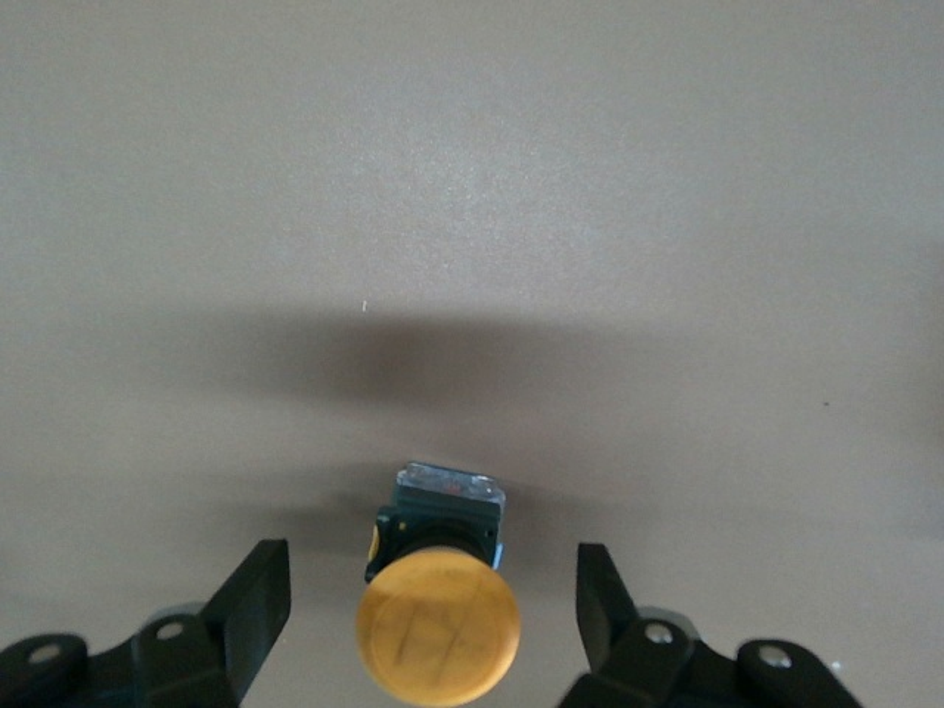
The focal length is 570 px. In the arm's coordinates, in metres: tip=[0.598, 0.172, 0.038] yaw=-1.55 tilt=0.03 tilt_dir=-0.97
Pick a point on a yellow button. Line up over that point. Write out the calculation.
Yellow button: at (438, 623)
Where the gripper would land: (438, 564)
Offset right in the image ≈ 0.001 m
Offset up in the image ≈ 0.002 m
Image right, in the arm's axes = (cos(yaw), sin(yaw)) = (cos(-1.55), sin(-1.55)) = (0.021, -1.000)
Image up, in the arm's axes = (-sin(yaw), cos(yaw)) = (1.000, 0.021)
Move = offset right · image right + offset up · image up = 0.001 · (0.021, -1.000) + 0.002 · (1.000, 0.021) = (0.002, -0.001) m
Target = tip + move = (0.598, 0.172) + (0.002, -0.001) = (0.600, 0.171) m
Length of the move = √(0.002² + (-0.001)²) = 0.002 m
Lined up before moving (within 0.02 m)? 0.002 < 0.02, so yes
